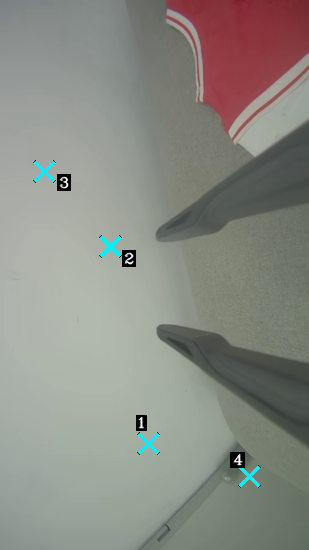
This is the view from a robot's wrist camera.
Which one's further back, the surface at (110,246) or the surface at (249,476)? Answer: surface at (249,476)
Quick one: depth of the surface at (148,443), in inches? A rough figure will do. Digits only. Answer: 19
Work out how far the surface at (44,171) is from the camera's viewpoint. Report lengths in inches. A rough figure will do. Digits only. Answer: 16
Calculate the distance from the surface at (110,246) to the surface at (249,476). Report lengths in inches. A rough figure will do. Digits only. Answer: 28
